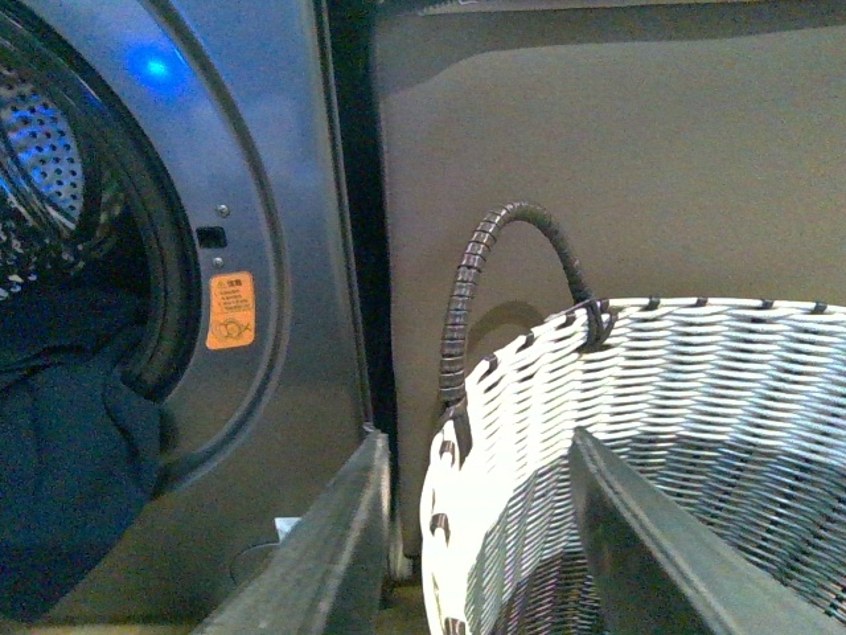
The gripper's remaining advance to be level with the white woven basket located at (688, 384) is 23.7 centimeters.
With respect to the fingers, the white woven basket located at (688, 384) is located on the right.
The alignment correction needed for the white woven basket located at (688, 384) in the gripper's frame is 18.6 centimeters right and 16.2 centimeters down.
